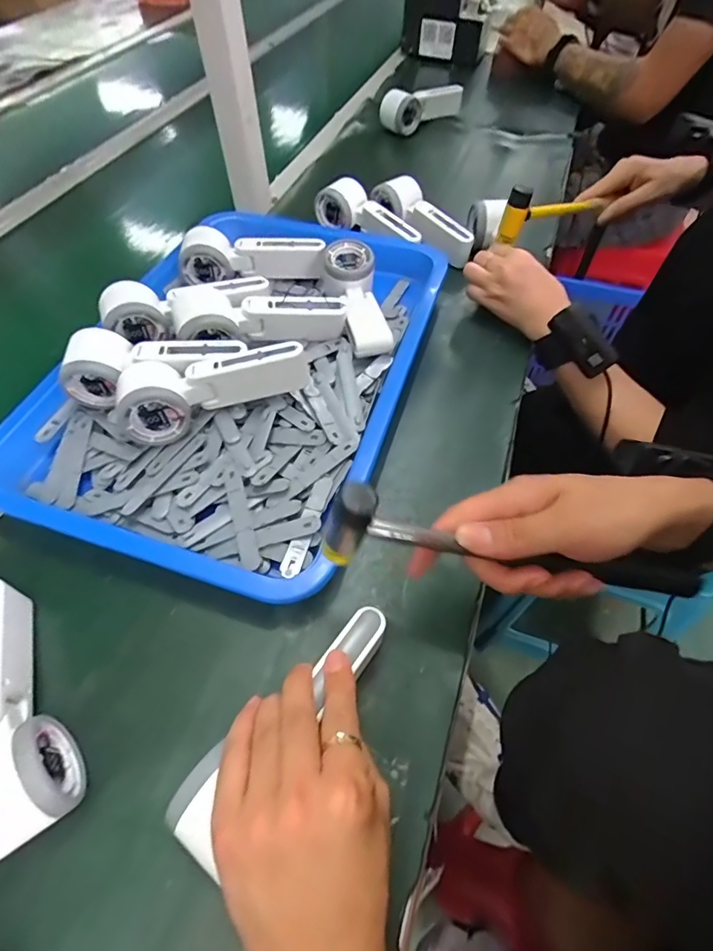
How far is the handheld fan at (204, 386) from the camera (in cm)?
42.3
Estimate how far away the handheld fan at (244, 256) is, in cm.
55.2
